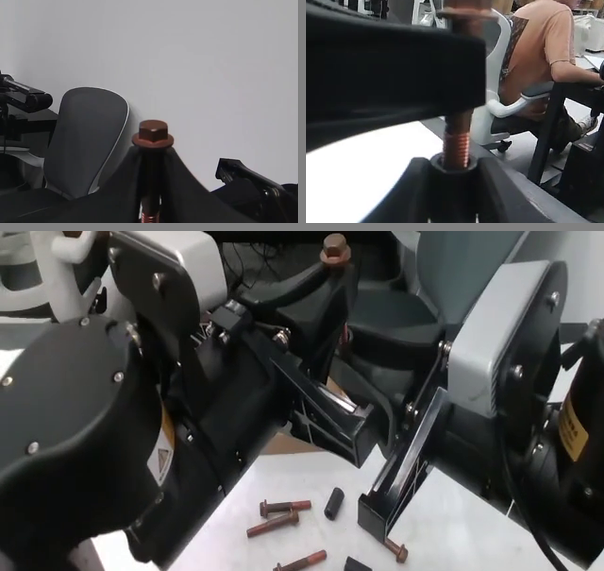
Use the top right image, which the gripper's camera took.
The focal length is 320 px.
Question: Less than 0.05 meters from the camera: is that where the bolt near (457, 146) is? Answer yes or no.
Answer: No.

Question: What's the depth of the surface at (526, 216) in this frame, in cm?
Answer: 8.1

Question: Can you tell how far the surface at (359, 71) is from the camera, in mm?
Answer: 91

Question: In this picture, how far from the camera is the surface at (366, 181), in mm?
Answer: 583

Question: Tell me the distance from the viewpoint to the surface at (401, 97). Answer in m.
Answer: 0.096

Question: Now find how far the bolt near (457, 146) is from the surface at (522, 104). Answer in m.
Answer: 1.370

